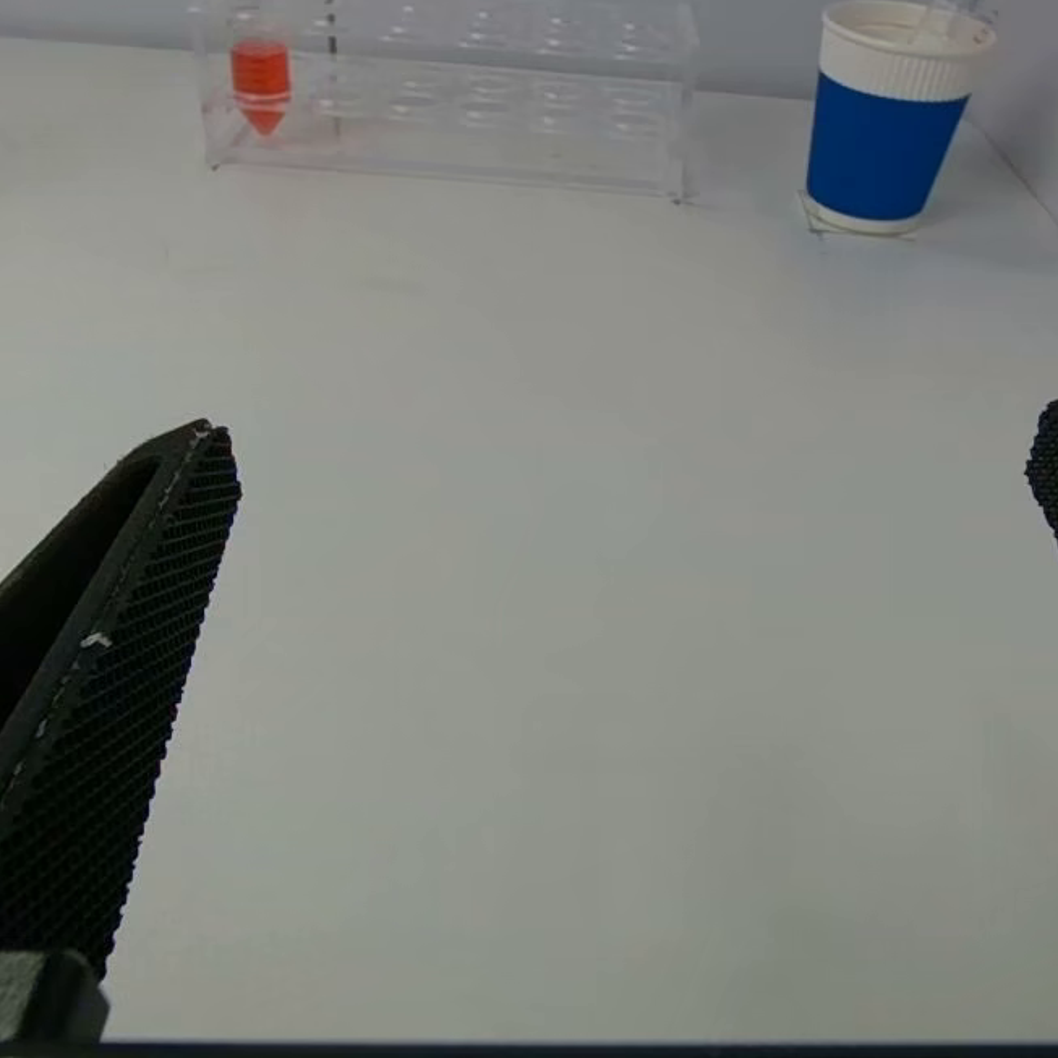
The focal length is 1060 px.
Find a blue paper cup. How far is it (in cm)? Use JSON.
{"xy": [893, 80], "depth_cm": 45.7}
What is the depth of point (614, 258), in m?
0.47
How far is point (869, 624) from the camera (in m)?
0.30
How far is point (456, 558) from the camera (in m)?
0.31
